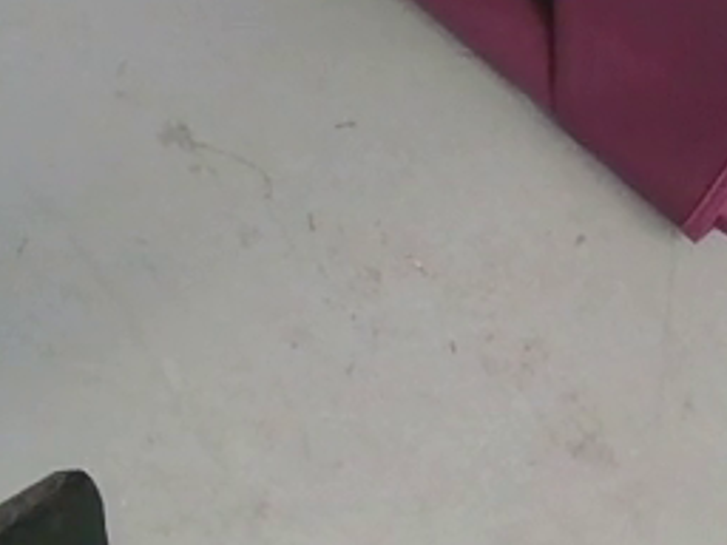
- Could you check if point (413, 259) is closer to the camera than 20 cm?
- No
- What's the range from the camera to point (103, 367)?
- About 39.0 cm
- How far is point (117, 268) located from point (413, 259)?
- About 9.7 cm
